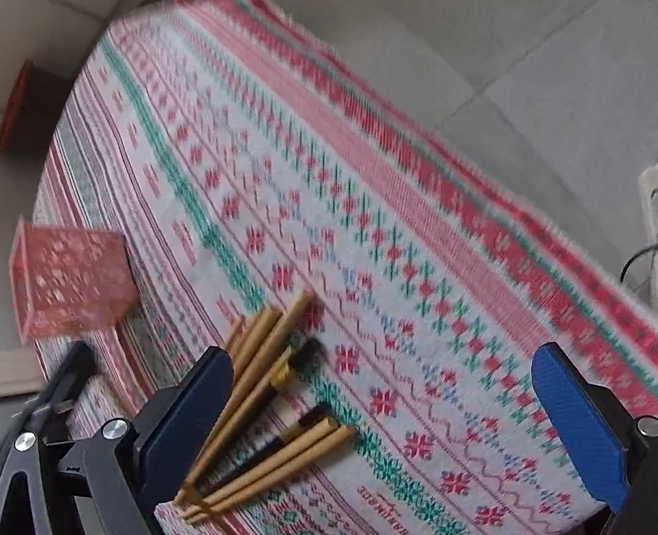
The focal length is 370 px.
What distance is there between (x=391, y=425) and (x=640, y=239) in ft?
1.138

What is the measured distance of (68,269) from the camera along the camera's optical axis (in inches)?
9.54

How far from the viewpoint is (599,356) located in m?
0.130

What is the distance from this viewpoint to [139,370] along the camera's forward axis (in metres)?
0.296

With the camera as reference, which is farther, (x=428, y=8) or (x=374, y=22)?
(x=374, y=22)

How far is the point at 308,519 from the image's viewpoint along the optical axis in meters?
0.206

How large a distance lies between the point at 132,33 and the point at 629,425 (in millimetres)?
511

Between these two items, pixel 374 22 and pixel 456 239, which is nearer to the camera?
pixel 456 239

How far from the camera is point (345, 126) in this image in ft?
0.618

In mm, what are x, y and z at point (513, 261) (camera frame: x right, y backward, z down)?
(81, -150, -2)

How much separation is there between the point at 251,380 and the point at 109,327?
19.4 cm

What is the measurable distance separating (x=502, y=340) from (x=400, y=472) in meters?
0.090

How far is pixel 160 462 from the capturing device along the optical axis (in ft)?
0.240

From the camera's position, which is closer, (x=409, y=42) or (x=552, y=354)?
(x=552, y=354)

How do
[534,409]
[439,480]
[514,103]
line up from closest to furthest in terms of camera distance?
[534,409] < [439,480] < [514,103]

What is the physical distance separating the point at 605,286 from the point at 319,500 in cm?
20.6

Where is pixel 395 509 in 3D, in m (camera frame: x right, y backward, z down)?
(0.032, -0.176, 0.138)

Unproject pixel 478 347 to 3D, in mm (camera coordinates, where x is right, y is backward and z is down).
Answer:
(65, -153, 36)

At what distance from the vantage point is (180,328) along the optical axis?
0.258 m

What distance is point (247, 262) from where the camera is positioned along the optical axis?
22.2cm

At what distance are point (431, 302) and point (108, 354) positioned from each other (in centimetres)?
33.1

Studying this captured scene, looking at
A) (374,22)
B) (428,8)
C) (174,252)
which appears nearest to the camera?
(174,252)

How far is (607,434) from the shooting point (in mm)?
59
